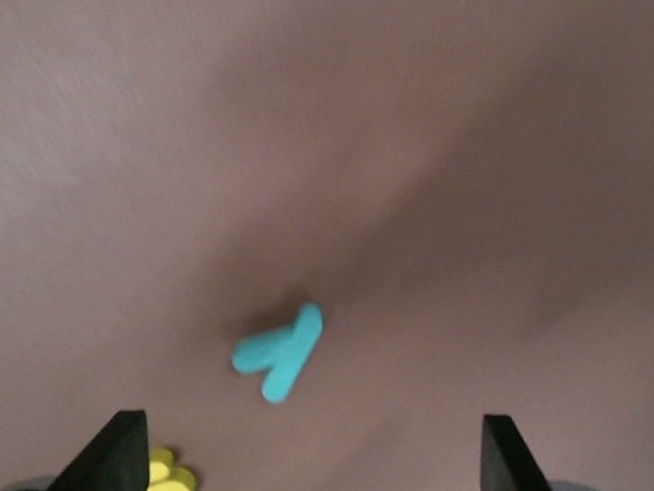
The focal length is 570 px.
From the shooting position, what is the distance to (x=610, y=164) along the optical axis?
0.187 meters

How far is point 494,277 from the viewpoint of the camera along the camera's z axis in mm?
198

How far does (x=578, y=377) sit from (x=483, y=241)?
0.226 ft

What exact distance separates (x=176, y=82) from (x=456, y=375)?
0.459ft

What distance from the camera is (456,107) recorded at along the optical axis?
17.9 centimetres

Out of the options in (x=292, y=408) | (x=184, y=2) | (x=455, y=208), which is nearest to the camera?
(x=184, y=2)

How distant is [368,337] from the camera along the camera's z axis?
0.664ft

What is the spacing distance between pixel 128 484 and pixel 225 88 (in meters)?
0.112

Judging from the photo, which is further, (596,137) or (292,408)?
(292,408)

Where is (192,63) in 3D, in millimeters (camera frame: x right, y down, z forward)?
(-41, -55, 172)

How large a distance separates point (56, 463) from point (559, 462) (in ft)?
0.623

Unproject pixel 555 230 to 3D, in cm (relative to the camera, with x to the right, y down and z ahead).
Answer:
(7.9, -0.5, 19.3)

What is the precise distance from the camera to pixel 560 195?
0.190m

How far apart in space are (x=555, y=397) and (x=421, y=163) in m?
0.106

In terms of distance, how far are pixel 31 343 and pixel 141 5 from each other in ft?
0.384

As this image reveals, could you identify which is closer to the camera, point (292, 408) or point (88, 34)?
point (88, 34)

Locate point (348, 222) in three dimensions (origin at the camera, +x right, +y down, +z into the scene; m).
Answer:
(0.007, -0.008, 0.189)

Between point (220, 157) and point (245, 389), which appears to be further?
point (245, 389)

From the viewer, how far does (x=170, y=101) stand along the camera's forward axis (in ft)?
0.573

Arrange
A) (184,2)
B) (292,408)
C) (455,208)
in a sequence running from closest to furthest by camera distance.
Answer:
(184,2), (455,208), (292,408)

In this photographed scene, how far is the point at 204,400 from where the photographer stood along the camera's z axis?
20.7 cm

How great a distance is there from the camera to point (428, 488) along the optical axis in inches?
8.80

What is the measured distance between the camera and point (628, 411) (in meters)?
0.217
